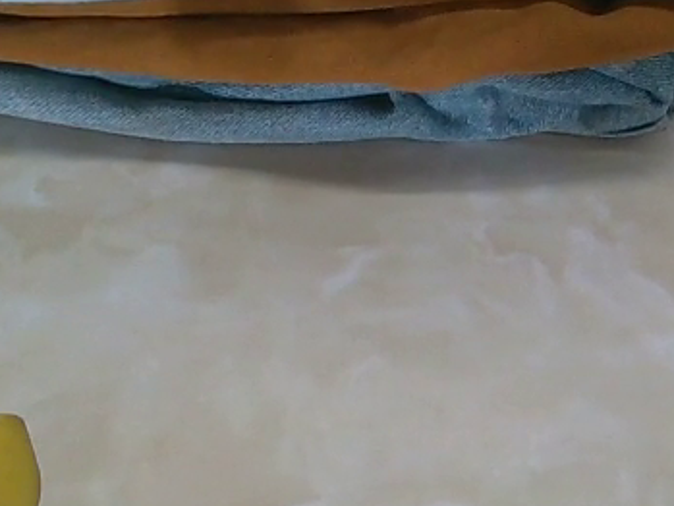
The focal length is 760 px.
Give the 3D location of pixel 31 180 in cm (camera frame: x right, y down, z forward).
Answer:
(-8.3, -2.0, 21.5)

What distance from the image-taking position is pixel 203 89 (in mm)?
220

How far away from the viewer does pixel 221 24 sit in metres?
0.183

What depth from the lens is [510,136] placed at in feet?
0.724

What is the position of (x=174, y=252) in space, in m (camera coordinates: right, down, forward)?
(-0.041, -0.001, 0.200)

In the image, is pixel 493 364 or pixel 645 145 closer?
pixel 493 364

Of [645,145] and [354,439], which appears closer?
[354,439]

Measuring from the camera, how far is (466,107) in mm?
212

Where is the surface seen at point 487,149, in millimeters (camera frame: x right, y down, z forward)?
(45, -31, 222)

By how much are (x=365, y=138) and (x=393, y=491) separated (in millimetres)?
99

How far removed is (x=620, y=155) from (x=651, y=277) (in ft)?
0.148

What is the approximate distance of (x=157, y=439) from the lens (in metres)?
0.169

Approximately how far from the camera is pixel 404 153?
0.221m

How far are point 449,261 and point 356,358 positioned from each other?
37mm

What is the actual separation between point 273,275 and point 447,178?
58 millimetres

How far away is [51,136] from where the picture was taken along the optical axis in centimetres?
22.6

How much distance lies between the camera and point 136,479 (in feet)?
0.537

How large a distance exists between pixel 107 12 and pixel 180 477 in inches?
4.32

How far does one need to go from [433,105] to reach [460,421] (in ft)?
0.293

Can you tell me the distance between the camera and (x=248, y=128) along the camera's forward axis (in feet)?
0.705

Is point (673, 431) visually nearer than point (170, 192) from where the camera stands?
Yes
